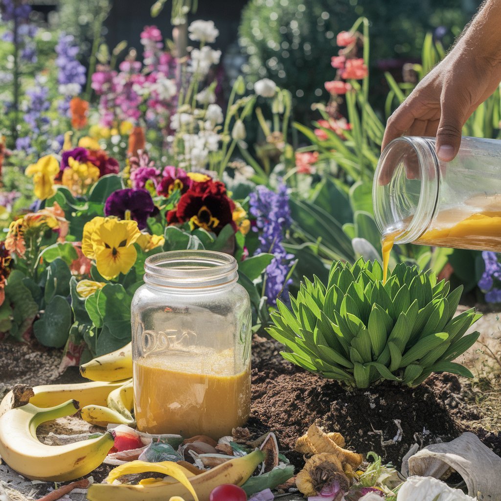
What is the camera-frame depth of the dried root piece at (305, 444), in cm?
173.9
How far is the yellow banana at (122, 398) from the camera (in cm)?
203.9
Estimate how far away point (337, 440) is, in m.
1.76
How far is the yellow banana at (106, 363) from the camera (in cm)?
210.5
